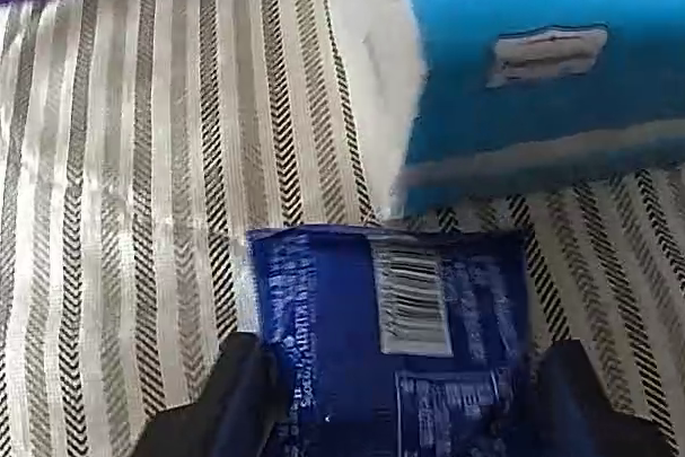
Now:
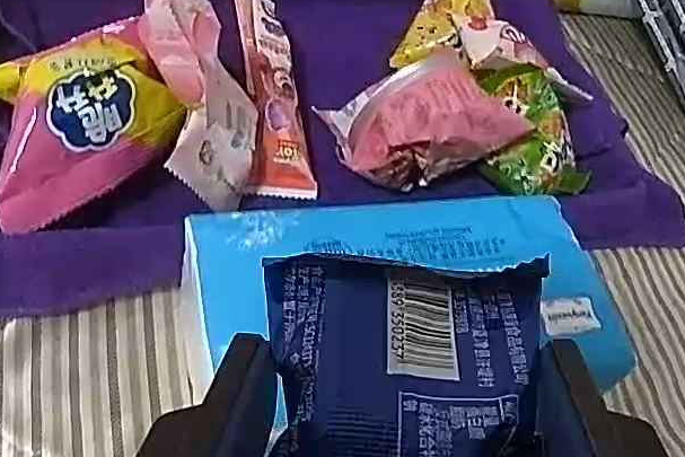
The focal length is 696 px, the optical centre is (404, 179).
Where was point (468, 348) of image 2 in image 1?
moved
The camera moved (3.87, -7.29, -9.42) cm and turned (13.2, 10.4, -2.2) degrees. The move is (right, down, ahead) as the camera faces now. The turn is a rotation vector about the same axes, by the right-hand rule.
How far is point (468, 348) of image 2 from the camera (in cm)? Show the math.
Same point in image 1: it moved, so can't triangulate
Depth by eye ≈ 11.7 cm
